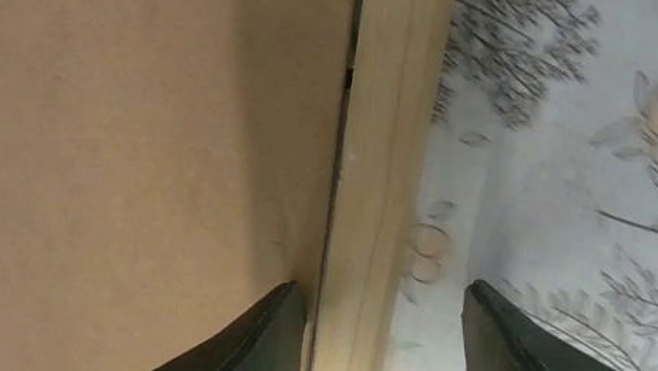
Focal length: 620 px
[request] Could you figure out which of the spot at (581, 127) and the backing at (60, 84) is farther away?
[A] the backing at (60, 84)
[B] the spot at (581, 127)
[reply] [A] the backing at (60, 84)
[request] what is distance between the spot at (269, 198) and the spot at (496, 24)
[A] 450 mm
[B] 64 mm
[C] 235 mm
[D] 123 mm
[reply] [B] 64 mm
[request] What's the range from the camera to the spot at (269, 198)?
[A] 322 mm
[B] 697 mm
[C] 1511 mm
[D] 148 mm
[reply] [D] 148 mm
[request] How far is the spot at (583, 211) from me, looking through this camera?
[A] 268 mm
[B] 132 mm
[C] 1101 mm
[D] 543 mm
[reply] [B] 132 mm
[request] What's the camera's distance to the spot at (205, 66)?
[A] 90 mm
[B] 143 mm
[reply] [B] 143 mm
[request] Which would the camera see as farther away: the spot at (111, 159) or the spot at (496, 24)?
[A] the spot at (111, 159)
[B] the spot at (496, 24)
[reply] [A] the spot at (111, 159)
